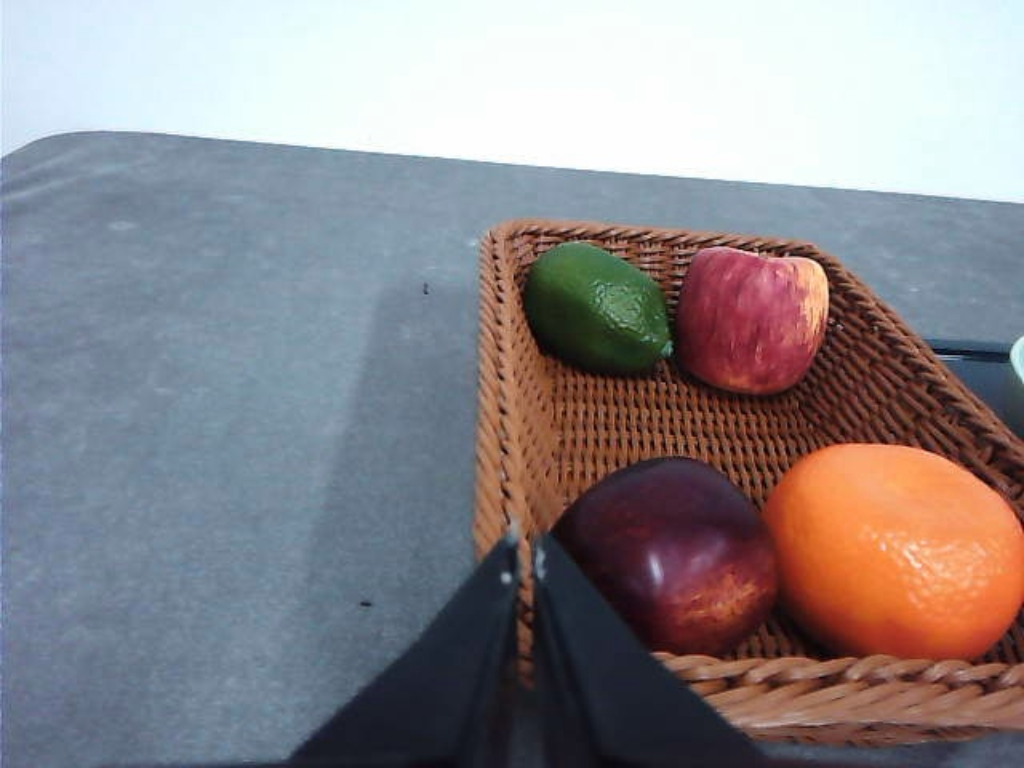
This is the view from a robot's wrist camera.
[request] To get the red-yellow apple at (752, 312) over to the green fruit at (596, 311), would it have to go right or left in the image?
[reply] left
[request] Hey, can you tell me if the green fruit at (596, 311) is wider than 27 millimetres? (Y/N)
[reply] Y
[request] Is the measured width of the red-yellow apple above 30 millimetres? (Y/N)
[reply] Y
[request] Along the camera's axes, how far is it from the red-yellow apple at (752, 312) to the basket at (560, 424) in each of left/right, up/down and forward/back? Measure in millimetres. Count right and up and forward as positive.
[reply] [-87, -51, +5]
